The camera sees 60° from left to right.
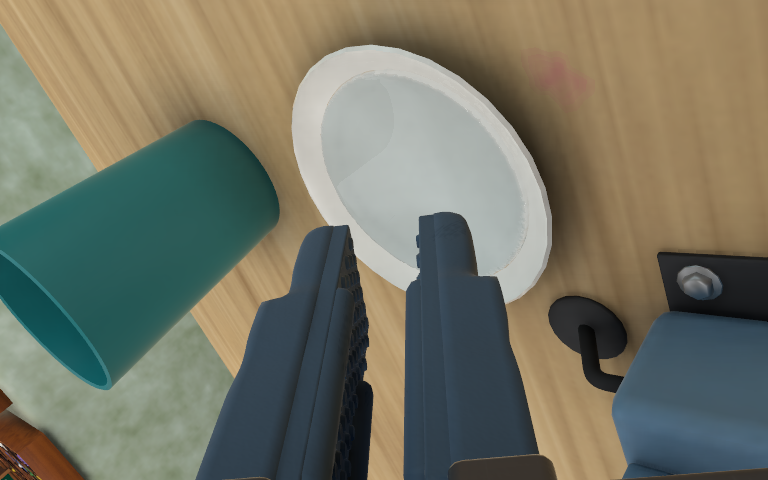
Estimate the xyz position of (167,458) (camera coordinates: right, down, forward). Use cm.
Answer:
(-66.1, 66.7, 203.1)

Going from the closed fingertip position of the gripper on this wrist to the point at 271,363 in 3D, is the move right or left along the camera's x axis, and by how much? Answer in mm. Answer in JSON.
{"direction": "left", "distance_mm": 20}

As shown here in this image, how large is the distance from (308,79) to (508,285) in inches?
4.84

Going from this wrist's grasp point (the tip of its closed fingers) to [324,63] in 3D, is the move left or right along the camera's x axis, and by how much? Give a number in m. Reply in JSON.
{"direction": "left", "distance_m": 0.026}

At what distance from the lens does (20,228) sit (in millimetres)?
306

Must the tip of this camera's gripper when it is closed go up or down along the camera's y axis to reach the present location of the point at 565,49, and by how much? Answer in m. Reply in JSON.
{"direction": "up", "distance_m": 0.071}

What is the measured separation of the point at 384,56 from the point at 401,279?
12.1cm

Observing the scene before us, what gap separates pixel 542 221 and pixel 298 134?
0.122 meters

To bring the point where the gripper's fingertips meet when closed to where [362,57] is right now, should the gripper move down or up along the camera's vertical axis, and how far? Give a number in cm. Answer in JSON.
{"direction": "up", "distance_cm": 7.8}

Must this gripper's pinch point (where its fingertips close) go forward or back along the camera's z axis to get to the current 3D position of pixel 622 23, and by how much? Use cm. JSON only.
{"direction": "forward", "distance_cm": 5.2}

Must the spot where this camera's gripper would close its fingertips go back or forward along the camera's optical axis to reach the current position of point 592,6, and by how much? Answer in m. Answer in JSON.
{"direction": "forward", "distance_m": 0.054}

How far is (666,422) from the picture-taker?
0.214 m

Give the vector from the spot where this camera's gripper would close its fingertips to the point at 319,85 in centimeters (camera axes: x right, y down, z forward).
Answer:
(-2.9, -7.4, 13.1)

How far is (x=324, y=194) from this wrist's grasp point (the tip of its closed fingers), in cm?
18.2

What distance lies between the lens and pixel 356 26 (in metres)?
0.270

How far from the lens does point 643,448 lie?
0.740ft

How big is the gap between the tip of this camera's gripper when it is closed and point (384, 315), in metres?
0.240

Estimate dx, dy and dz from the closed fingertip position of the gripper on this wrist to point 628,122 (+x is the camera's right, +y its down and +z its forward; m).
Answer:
(0.080, -0.047, 0.071)

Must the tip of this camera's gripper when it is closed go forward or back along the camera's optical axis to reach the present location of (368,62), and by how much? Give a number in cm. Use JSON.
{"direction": "forward", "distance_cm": 10.7}

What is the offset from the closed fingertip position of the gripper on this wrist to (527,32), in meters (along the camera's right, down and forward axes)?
(0.047, -0.078, 0.073)
